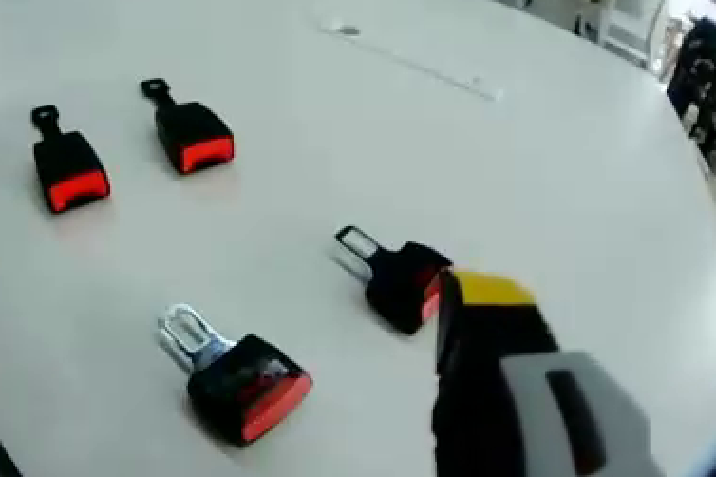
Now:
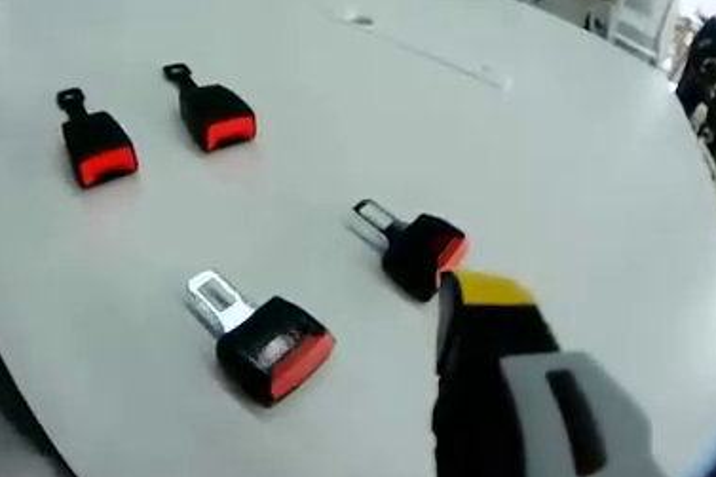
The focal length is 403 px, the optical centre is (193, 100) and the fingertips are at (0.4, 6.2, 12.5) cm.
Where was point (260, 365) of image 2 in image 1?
[233, 407]
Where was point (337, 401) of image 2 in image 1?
[313, 443]
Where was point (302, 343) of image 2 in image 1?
[278, 384]
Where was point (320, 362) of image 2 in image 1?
[295, 404]
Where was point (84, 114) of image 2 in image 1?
[58, 134]
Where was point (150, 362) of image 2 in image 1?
[120, 399]
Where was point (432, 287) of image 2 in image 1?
[418, 320]
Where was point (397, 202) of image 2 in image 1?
[382, 229]
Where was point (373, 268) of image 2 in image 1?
[356, 300]
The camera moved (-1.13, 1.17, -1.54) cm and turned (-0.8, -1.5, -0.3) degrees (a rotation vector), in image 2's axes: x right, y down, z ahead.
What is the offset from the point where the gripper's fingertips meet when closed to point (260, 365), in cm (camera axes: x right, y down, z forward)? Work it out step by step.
Same point in image 1: (233, 407)
Lens distortion: too large to triangulate
Estimated depth ≈ 16.3 cm
Right of the camera ≈ 3.2 cm
Down from the camera ≈ 12.9 cm
Offset = (right, down, depth) - fingertips = (3.2, 12.9, 16.3) - (0.4, 6.2, 12.5) = (2.8, 6.7, 3.8) cm
Between the fingers? no
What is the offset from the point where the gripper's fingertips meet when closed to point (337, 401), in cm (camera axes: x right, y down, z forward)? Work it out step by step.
Same point in image 1: (313, 443)
Lens distortion: too large to triangulate
Estimated depth ≈ 16.1 cm
Right of the camera ≈ 7.7 cm
Down from the camera ≈ 16.2 cm
Offset = (right, down, depth) - fingertips = (7.7, 16.2, 16.1) - (0.4, 6.2, 12.5) = (7.3, 10.0, 3.6) cm
Between the fingers? no
